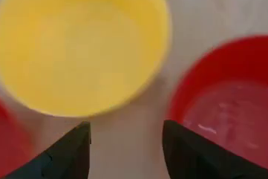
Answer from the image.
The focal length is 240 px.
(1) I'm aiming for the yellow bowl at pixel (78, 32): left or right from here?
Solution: left
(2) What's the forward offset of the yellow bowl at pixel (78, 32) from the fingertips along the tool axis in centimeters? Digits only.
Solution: 10.8
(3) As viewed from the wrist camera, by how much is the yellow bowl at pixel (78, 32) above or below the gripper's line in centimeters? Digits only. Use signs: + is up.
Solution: 3.0
